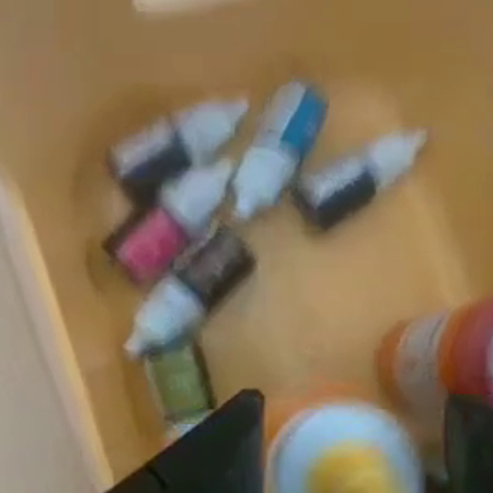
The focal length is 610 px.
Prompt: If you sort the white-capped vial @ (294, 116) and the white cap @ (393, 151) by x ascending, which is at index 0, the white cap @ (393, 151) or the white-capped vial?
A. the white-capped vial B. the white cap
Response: A

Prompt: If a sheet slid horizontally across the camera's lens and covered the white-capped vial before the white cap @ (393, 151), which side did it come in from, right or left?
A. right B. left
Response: B

